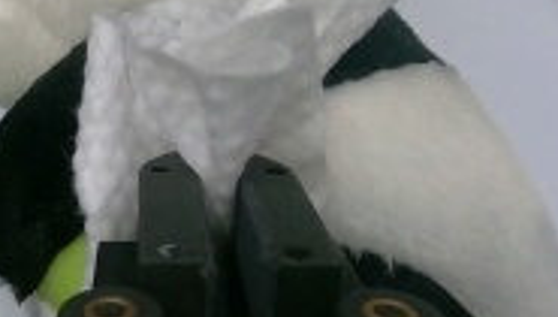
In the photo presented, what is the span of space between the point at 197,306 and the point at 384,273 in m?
0.043

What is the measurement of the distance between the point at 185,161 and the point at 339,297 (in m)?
0.039

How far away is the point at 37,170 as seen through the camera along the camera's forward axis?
0.361ft

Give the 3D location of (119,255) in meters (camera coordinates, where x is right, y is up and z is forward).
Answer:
(-0.021, -0.013, 0.085)

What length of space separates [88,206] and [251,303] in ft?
0.117

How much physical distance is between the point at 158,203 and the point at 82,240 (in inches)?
1.01

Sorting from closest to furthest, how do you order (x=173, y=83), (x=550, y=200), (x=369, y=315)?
(x=369, y=315) → (x=173, y=83) → (x=550, y=200)

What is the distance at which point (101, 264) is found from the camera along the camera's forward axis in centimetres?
8.3

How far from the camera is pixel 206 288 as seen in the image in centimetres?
7.6

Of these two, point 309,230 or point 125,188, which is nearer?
point 309,230

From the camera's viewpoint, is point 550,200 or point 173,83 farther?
point 550,200

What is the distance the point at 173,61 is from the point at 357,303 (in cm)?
4.5

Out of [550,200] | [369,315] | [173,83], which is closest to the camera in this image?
[369,315]

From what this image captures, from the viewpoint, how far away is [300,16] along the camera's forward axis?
0.354ft

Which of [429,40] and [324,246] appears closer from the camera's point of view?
[324,246]

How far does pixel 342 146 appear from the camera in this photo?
0.113 m

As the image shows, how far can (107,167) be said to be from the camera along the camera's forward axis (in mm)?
106

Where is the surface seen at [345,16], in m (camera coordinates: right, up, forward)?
(0.012, 0.026, 0.127)

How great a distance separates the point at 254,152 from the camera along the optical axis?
110 millimetres

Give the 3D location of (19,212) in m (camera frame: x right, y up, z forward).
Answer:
(-0.045, -0.010, 0.108)

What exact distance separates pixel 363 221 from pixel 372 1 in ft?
0.150

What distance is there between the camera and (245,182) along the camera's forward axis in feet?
0.313

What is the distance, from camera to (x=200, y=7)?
0.448 feet
